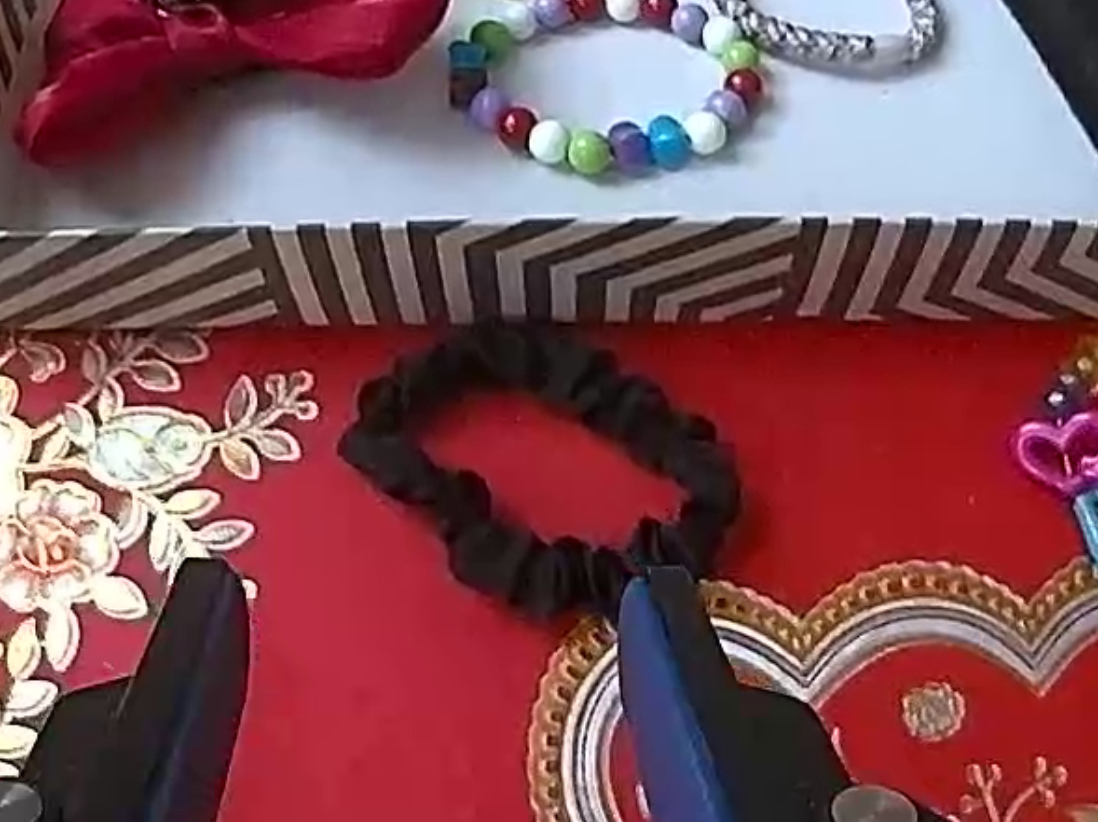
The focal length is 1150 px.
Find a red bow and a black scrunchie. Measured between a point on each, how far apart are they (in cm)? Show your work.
Red bow: at (353, 19), depth ~ 24.8 cm
Black scrunchie: at (539, 575), depth ~ 20.1 cm
Offset across the image ~ 11.8 cm
Depth offset = 24.8 - 20.1 = 4.7 cm
Distance = sqrt(offset across the image**2 + depth offset**2) = sqrt(11.8**2 + 4.7**2) = 12.7 cm
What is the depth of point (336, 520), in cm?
22.3
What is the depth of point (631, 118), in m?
0.27
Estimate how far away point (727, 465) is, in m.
0.21
